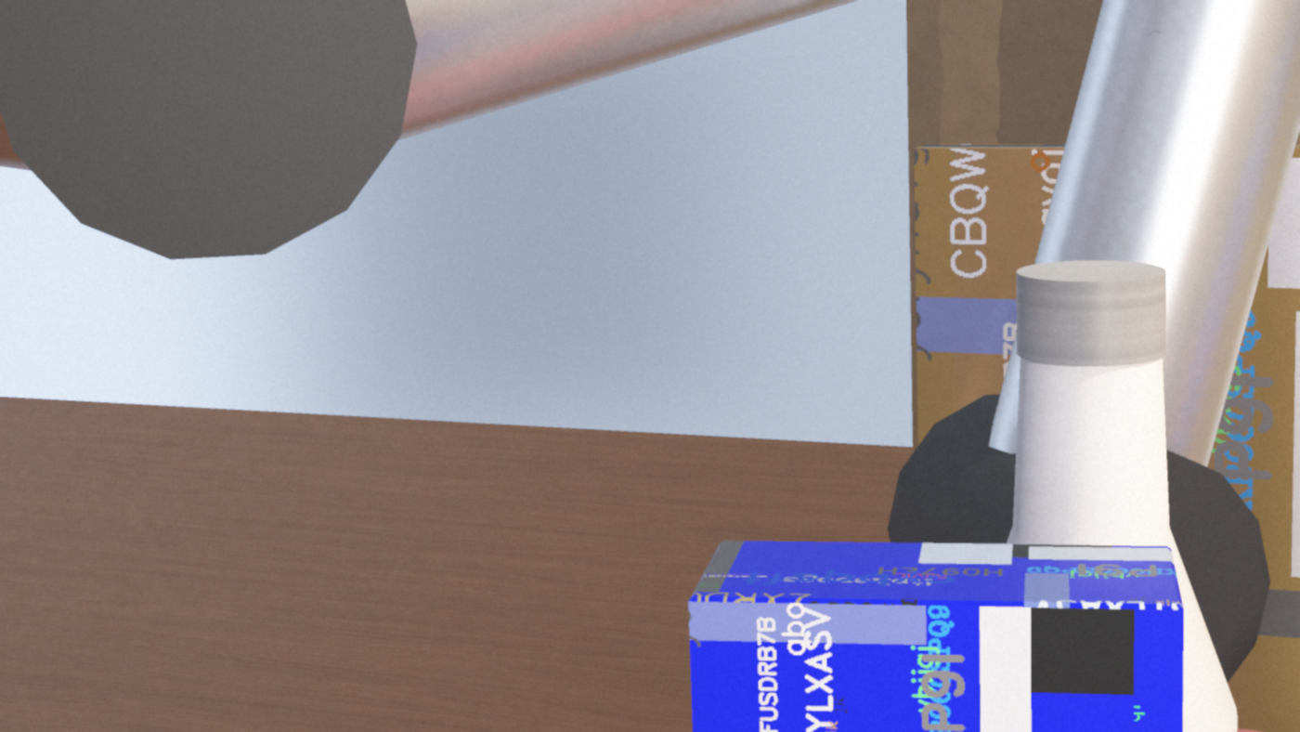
<question>Point (649, 630) and point (1233, 629): which of them is farther from the lens?</question>
<answer>point (649, 630)</answer>
<question>Does point (1273, 572) lie farther from the camera than point (1146, 643)?</question>
<answer>yes</answer>
<question>Taking point (746, 665) as the reference, how far behind it is point (232, 592) in depth (inches)?</question>
<answer>153.1</answer>
